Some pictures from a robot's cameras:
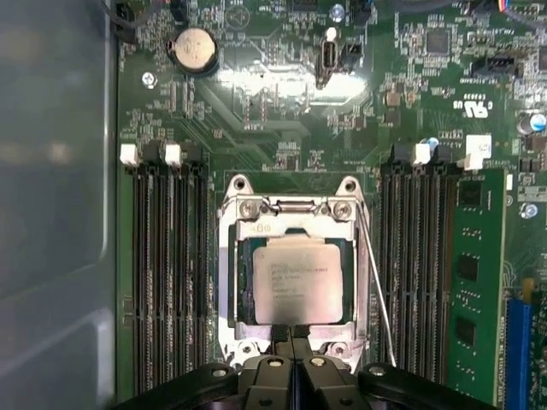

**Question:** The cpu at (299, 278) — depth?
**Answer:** 16.5 cm

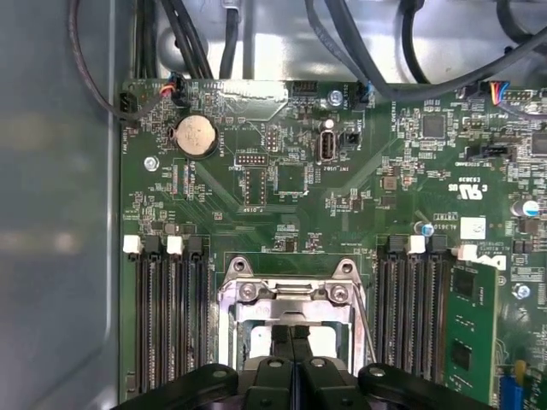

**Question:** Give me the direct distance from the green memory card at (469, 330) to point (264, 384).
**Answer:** 11.0 cm

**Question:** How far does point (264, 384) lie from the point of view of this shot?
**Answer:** 9.8 cm

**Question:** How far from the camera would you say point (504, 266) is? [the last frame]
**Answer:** 17.7 cm

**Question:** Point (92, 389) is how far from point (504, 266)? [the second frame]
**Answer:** 21.3 cm

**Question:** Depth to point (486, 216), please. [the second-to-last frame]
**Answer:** 14.6 cm

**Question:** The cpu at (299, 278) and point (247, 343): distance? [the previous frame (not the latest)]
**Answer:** 4.1 cm

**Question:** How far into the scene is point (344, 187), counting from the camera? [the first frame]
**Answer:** 17.1 cm

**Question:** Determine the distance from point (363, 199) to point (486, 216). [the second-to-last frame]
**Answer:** 5.4 cm

